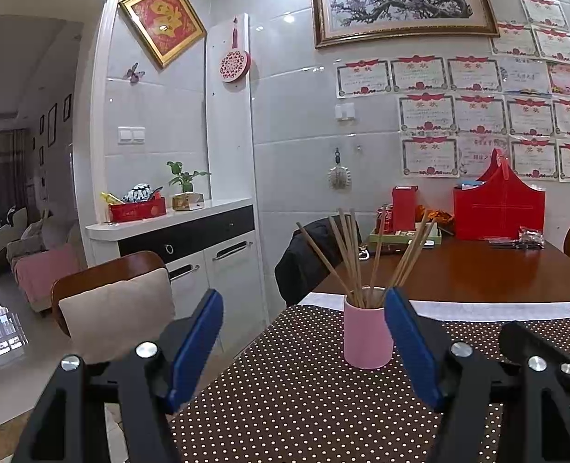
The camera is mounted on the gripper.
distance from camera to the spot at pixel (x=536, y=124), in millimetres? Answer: 869 millimetres, roughly.
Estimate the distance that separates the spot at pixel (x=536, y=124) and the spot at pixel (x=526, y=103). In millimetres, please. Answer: Around 110 millimetres, point to point.
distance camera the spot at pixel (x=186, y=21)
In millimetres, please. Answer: It's about 1392 millimetres away.
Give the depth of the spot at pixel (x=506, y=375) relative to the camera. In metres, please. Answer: 0.062 metres from the camera.
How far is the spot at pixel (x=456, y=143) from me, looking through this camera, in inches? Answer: It's 43.2 inches away.
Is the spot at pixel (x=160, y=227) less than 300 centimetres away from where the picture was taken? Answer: Yes
